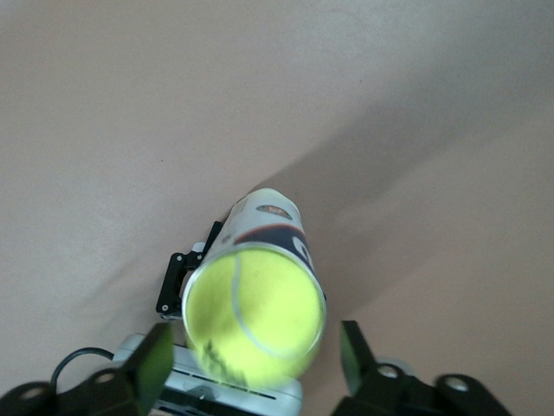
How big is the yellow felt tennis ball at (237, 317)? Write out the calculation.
Real size ≈ 7.6 cm
Edges: (183, 317), (325, 317)
Size in the image = 325 − 183 = 142 px
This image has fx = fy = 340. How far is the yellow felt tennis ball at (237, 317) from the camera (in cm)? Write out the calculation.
Depth = focal length × real size / size in the image = 340 × 7.6 / 142 = 18.2 cm
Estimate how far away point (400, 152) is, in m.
0.360
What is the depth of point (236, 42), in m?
0.334
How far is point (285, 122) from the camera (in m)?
0.353
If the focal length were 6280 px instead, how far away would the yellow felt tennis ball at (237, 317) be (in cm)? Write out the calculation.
Depth = focal length × real size / size in the image = 6280 × 7.6 / 142 = 336.1 cm
